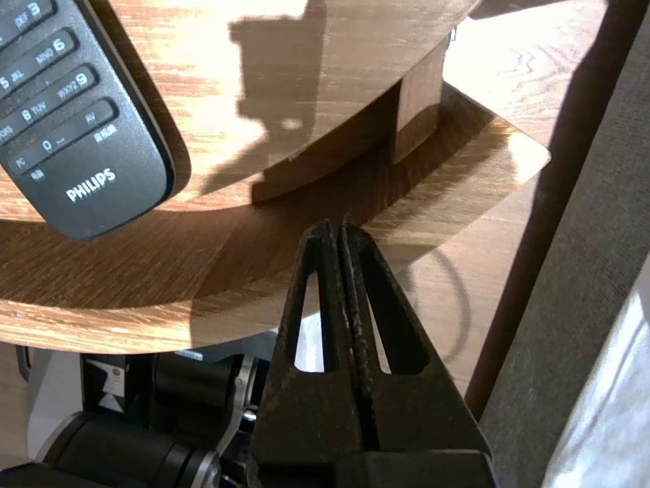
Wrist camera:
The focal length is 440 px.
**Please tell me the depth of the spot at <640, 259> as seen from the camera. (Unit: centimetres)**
Around 41.1 centimetres

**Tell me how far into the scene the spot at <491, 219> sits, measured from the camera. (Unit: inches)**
Around 28.4 inches

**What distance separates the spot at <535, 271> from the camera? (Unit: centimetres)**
Around 73.0 centimetres

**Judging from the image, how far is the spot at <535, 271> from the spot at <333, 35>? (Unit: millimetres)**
Around 713 millimetres

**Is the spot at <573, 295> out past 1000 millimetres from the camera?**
No

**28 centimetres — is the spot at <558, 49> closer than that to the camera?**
No

